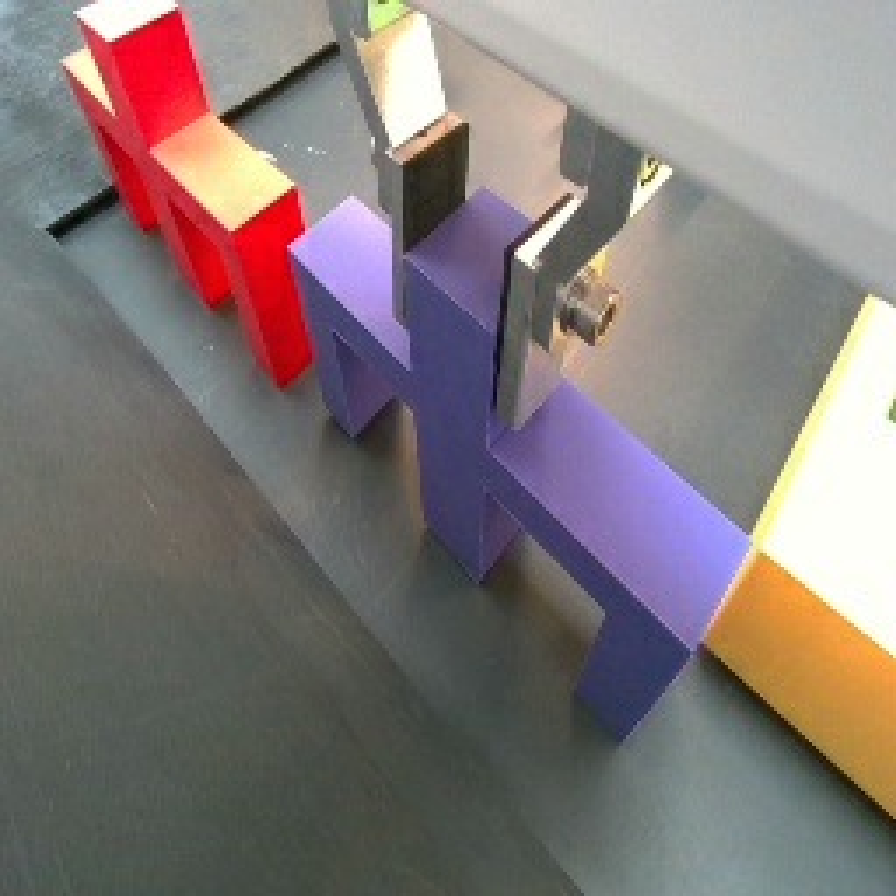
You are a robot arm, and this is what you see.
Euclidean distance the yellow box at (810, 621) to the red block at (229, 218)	21.3 centimetres
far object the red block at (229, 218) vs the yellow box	the red block
